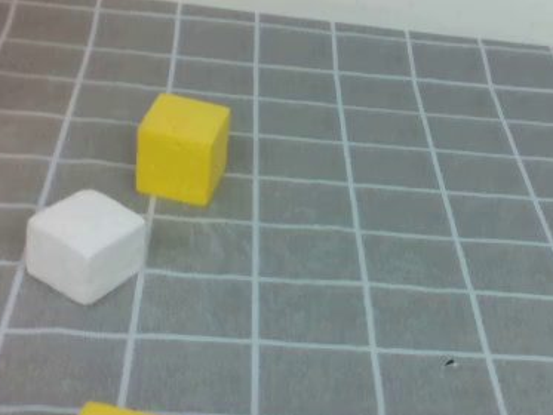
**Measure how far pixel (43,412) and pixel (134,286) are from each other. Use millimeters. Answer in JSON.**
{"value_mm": 74}

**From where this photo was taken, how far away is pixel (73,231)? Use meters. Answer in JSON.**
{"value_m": 0.361}

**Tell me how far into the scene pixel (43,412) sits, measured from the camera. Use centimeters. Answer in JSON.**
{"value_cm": 32.2}

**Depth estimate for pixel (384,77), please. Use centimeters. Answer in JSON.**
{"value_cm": 55.5}

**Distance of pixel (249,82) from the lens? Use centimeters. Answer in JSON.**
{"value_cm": 53.2}

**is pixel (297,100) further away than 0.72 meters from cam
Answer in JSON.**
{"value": false}

